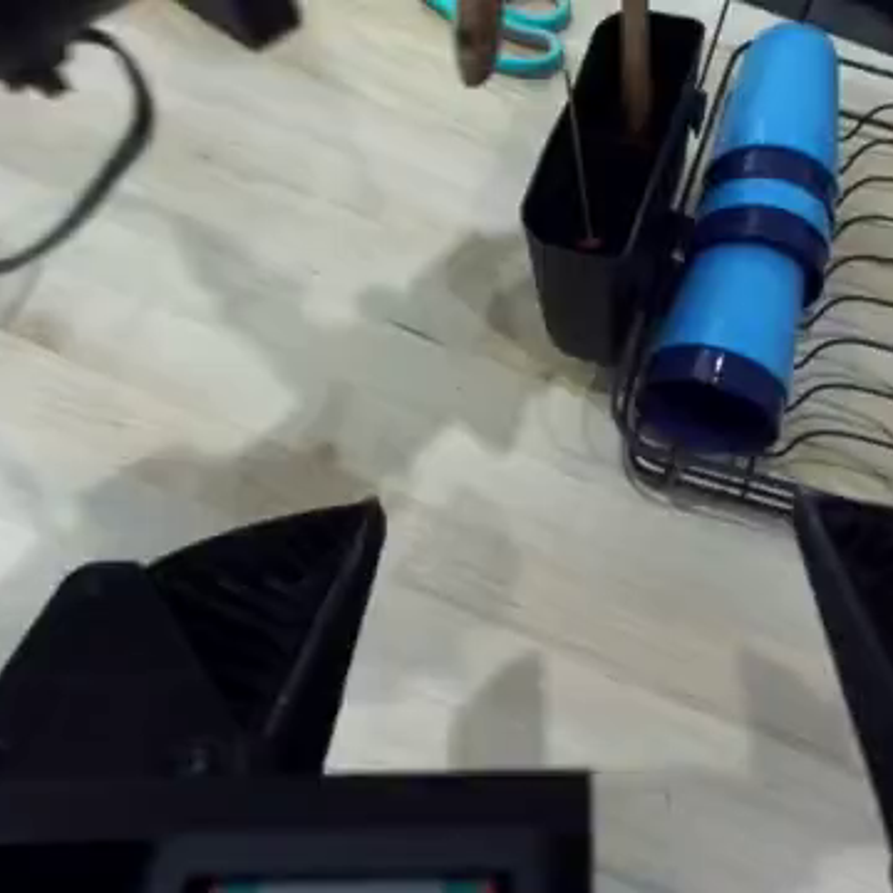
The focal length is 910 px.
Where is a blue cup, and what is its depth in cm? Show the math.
Pixel: (718, 373)
Endpoints: (698, 224), (825, 259)
Size in the image = √((825 - 698)² + (259 - 224)²) = 132 px
Actual size ≈ 6.7 cm
Depth = focal length · actual size / size in the image = 910 · 6.7 / 132 = 46.2 cm
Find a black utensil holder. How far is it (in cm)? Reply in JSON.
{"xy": [596, 261], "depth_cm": 39.0}
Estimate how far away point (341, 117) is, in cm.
56.9
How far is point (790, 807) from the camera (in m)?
0.452
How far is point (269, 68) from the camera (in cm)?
57.8
